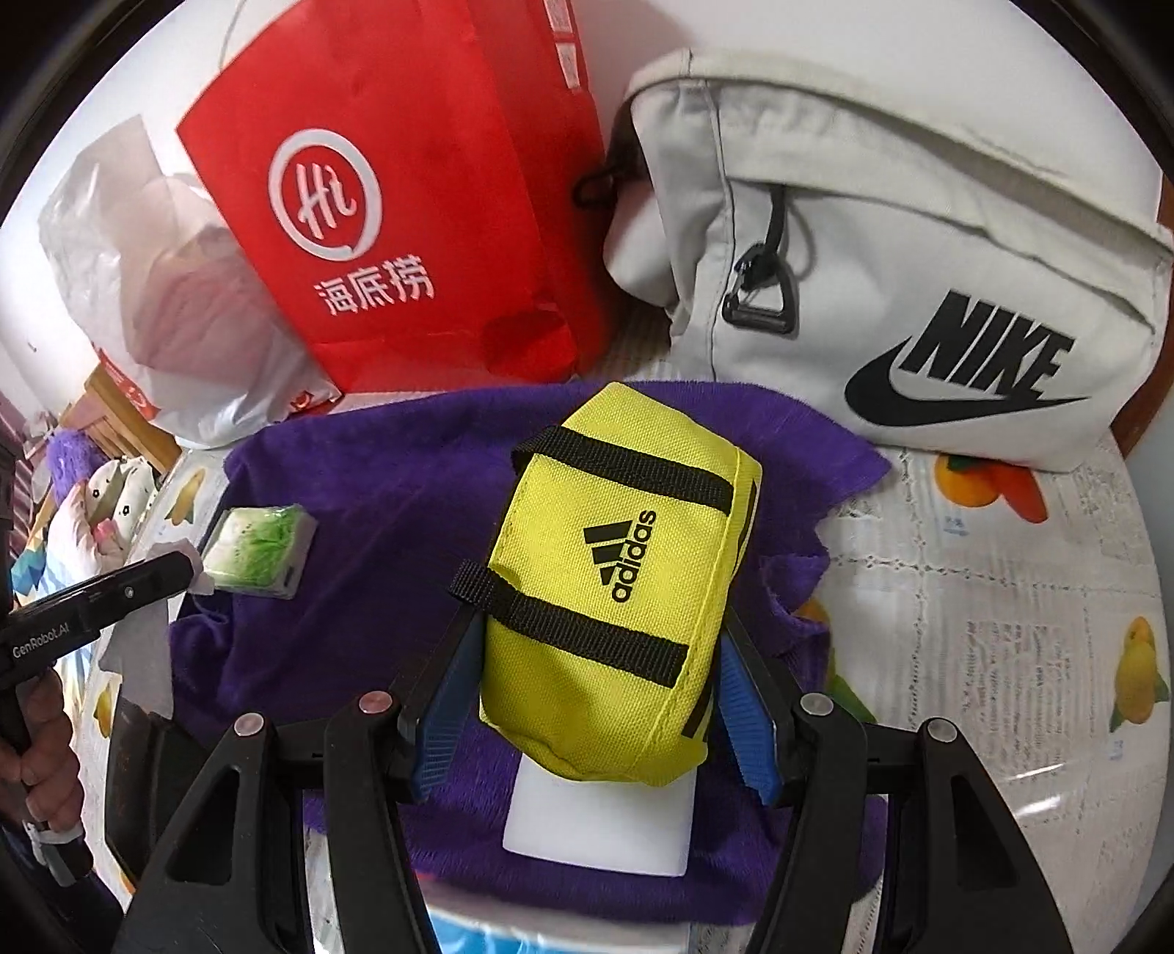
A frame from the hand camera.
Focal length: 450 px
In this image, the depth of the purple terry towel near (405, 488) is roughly 0.239 meters.
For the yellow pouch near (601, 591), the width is 0.063 meters.
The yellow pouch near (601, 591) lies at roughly 0.110 meters from the camera.
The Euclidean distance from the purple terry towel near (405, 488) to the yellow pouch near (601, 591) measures 0.171 meters.
